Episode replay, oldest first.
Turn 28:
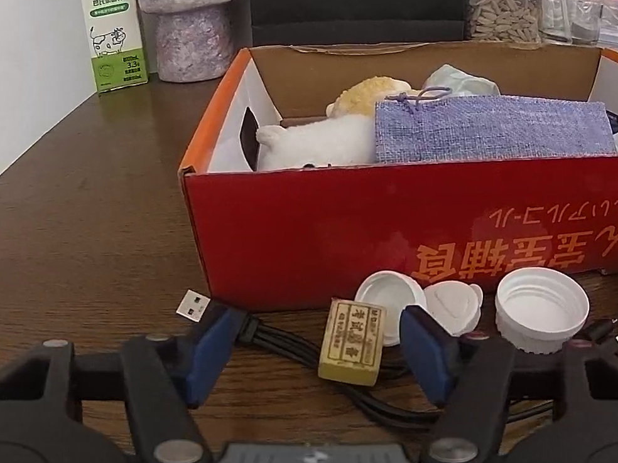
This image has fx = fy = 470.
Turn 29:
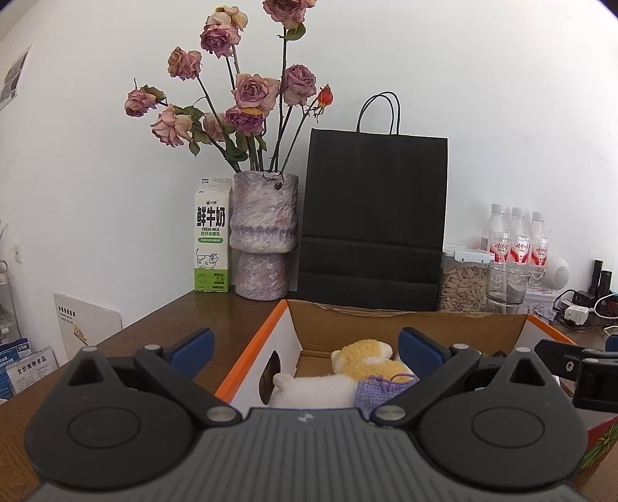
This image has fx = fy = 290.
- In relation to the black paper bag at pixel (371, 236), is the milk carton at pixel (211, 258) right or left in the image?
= left
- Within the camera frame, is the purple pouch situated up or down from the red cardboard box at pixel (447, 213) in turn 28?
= up
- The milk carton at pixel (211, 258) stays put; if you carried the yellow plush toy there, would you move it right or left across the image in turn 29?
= left
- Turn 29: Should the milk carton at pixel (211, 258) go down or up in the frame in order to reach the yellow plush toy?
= down
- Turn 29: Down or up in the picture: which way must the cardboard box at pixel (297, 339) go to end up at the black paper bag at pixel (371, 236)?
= up
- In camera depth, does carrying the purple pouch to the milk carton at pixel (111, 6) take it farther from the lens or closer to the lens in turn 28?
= farther
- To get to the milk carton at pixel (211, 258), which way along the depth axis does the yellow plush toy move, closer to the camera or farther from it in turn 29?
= farther
